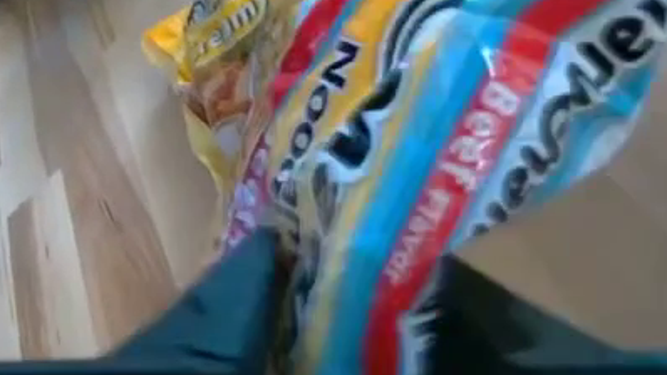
Measured in 3D, the distance from the surface at (51, 349) to the surface at (421, 30) is 8 in.
The surface at (74, 333) has a depth from the camera of 9 in.
The surface at (371, 12) appears at a camera distance of 3 in.
The surface at (533, 213) is at a depth of 6 in.
The distance separating the surface at (74, 333) and the surface at (47, 41) is roughly 8 in.
For the surface at (51, 349) versus the surface at (297, 205), closer to the camera is the surface at (297, 205).
In this image, the depth of the surface at (47, 41) is roughly 13 in.
From the lens, the surface at (421, 30) is about 3 in away.
